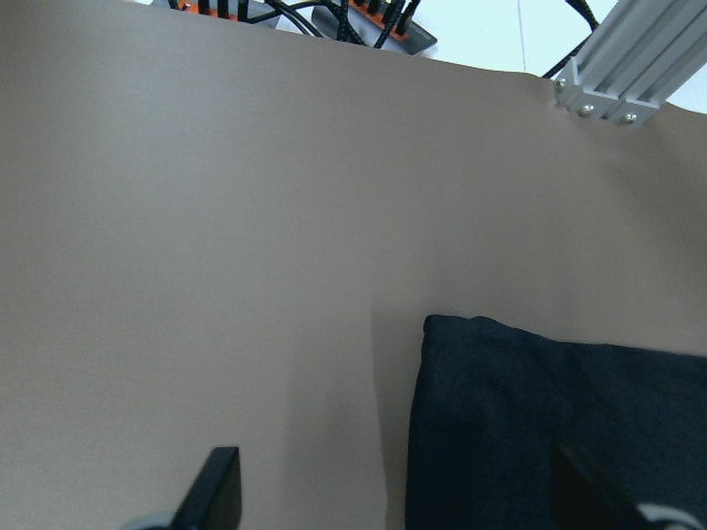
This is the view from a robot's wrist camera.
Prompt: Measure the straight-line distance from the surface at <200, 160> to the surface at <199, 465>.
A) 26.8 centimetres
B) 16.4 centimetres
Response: B

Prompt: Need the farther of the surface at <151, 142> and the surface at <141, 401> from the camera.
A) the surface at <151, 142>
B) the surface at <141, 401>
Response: A

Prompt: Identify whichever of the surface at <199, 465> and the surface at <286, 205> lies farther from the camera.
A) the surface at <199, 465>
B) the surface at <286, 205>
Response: B

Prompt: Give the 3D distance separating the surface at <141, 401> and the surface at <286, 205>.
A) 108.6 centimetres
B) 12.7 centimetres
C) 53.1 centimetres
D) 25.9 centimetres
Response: B

